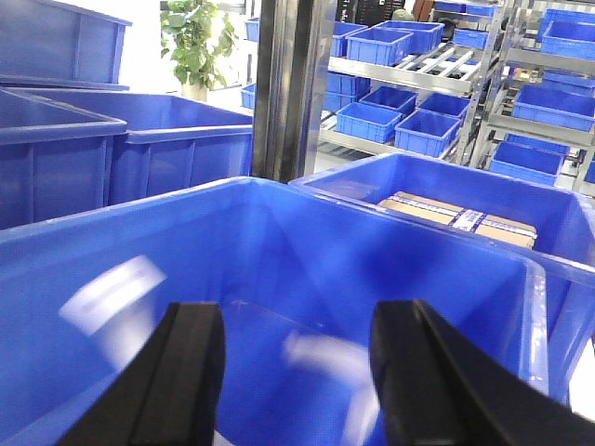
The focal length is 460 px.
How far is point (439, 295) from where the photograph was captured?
46.6 centimetres

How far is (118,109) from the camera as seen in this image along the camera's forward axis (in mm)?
1003

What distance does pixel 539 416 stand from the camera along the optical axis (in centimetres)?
6.9

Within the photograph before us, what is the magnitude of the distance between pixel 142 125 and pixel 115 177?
0.447 metres

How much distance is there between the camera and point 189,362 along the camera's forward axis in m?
0.091

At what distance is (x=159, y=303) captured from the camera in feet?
1.461

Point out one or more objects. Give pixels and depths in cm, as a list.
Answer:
- blue bin [390,252]: 48.4 cm
- flat carton [455,216]: 81.8 cm

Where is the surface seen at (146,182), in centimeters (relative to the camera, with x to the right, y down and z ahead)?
(-21.5, -3.5, 68.5)

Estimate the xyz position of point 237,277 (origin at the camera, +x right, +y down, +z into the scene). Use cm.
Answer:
(-6.7, 8.6, 55.9)

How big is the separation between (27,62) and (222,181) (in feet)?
2.315

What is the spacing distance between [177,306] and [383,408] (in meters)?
0.052

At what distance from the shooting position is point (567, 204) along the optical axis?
2.584 feet

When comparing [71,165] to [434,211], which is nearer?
[71,165]

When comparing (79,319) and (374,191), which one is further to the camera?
(374,191)

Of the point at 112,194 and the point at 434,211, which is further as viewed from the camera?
the point at 434,211

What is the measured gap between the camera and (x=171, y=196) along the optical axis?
42.9cm

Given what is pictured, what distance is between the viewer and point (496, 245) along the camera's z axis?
1.463 feet

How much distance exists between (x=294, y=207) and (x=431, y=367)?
0.437 m
